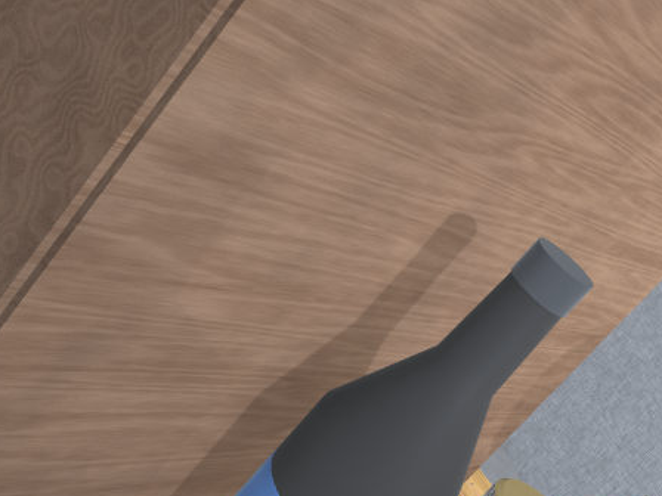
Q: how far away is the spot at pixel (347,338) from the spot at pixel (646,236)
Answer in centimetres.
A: The distance is about 23.5 cm.
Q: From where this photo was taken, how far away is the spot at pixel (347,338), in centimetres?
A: Somewhere near 50.7 cm.
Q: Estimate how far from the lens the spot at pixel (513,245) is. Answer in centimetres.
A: Looks like 54.2 cm.
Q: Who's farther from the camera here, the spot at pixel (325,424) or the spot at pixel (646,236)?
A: Farther: the spot at pixel (646,236)
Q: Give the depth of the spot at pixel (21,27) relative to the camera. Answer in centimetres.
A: Maybe 36.1 cm.
